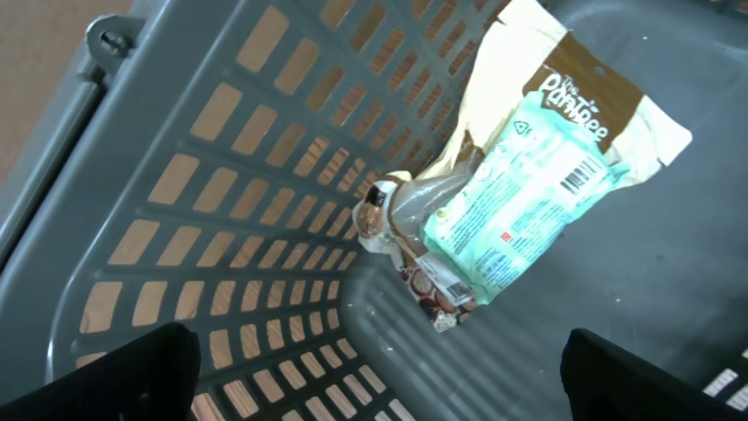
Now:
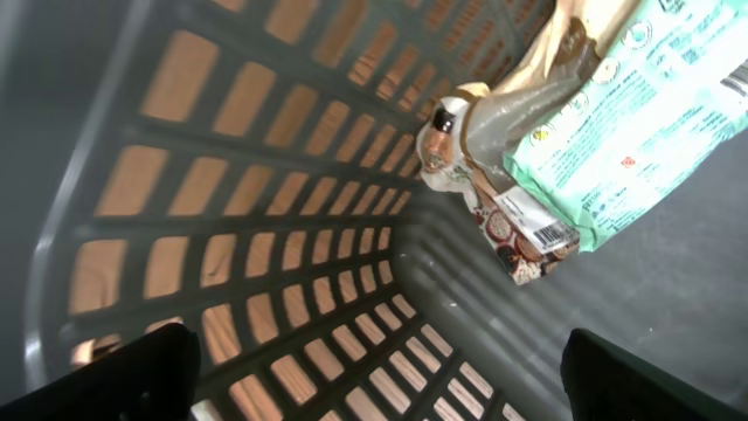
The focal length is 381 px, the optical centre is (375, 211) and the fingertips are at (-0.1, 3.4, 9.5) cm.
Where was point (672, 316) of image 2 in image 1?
[555, 360]
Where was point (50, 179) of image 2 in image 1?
[85, 240]
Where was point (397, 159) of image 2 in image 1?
[340, 226]
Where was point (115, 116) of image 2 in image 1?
[130, 202]
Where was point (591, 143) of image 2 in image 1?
[478, 221]
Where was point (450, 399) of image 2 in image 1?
out of view
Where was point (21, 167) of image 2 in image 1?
[70, 233]
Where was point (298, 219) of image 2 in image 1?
[256, 271]
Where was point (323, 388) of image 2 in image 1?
[263, 408]
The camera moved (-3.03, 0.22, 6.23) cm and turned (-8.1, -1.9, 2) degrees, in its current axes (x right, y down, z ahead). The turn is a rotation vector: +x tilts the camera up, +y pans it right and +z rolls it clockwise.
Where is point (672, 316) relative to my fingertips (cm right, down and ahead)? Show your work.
In image 1: (555, 360)
Lens distortion: small
With the camera's turn undone = (555, 360) rotated by (8.1, 1.9, -2) degrees = (567, 296)
Disparity in x = 567 - 672 = -105 px
Pixels from centre = 567 - 375 = 192 px
Depth = (focal length · move right - pixels from centre · move ahead) / disparity = (381 · (-3.03) - 192 · 6.23) / (-105) = (-1154.43 - 1196.16) / (-105) = -2350.59 / (-105) = 22.4 cm
Right of the camera ≈ 17.7 cm
Down from the camera ≈ 6.3 cm
From the fingertips = (right, down, depth) - fingertips = (17.7, 6.3, 22.4) - (-0.1, 3.4, 9.5) = (17.8, 2.9, 12.9) cm
Is that point where the fingertips would close? no
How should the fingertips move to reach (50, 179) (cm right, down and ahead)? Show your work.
In image 1: (85, 240)
Lens distortion: small
With the camera's turn undone = (85, 240) rotated by (8.1, 1.9, -2) degrees = (105, 196)
Disparity in x = 105 - 50 = 55 px
Pixels from centre = 105 - 375 = -270 px
Depth = (focal length · move right - pixels from centre · move ahead) / disparity = (381 · (-3.03) - (-270) · 6.23) / 55 = (-1154.43 - (-1682.1)) / 55 = 527.67 / 55 = 9.6 cm
Right of the camera = (x - centre x) · depth / focal length = (50 - 375) · 9.6 / 381 = -8.2 cm
Down from the camera = (y - centre y) · depth / focal length = (179 - 211) · 9.6 / 381 = -0.8 cm
From the fingertips = (right, down, depth) - fingertips = (-8.2, -0.8, 9.6) - (-0.1, 3.4, 9.5) = (-8.1, -4.2, 0.1) cm
Is that point where the fingertips would close? no
